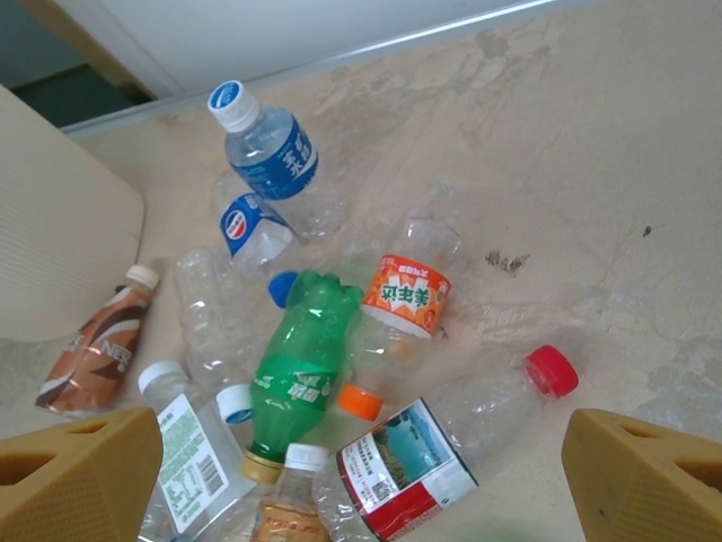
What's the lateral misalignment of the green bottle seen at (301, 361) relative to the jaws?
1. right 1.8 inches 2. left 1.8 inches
2
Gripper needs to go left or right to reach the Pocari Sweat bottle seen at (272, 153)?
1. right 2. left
2
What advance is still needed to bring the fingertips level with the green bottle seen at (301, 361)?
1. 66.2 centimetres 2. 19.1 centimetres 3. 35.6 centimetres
2
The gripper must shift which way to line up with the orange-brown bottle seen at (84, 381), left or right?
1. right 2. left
2
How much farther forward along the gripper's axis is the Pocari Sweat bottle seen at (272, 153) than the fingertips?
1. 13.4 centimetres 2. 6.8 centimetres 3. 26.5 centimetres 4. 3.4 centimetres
3
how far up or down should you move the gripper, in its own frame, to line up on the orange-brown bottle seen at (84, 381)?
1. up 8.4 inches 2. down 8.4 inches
2
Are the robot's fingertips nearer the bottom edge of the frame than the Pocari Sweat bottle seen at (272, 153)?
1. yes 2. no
1
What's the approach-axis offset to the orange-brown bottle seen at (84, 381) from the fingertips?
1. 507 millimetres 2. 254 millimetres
2
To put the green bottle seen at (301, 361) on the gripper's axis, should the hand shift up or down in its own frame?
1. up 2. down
2
